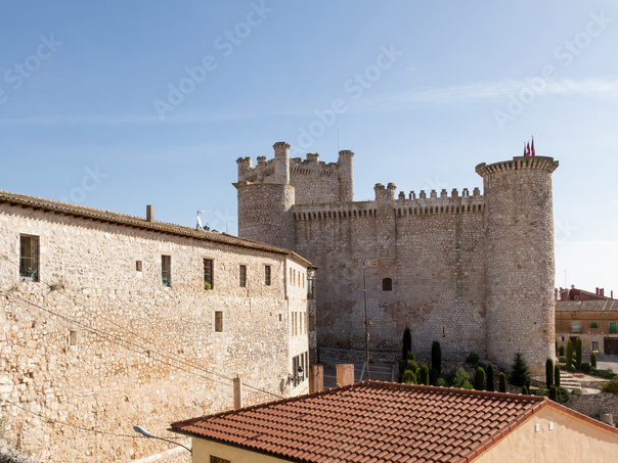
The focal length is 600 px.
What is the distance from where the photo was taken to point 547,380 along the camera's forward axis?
1405 inches

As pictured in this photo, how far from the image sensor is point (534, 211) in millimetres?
37972

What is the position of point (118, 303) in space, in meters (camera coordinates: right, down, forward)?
(-5.85, 2.20, 17.92)

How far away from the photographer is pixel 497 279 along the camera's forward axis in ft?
127

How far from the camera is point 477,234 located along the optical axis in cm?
4012

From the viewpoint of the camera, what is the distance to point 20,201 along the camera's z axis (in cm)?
1485

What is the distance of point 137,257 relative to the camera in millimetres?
18743

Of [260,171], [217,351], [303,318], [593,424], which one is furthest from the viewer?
[260,171]

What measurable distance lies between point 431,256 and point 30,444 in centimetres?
3076

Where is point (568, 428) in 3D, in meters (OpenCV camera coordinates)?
(4.74, 3.63, 11.09)

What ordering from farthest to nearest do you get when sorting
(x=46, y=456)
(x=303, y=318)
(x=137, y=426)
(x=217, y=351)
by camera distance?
(x=303, y=318), (x=217, y=351), (x=137, y=426), (x=46, y=456)

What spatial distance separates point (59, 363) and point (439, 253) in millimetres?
29414

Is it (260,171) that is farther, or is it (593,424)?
(260,171)

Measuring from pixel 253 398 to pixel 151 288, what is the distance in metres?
7.67

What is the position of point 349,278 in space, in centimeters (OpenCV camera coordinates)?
(278, 333, 4182)

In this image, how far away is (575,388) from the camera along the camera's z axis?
36.2m

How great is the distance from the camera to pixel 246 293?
81.3ft

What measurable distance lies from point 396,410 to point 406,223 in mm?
30745

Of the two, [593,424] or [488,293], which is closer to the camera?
[593,424]

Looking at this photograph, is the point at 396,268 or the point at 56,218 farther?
the point at 396,268

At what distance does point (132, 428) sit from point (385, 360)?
24.0m

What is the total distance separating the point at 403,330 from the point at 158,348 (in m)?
24.5

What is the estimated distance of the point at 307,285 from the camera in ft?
112
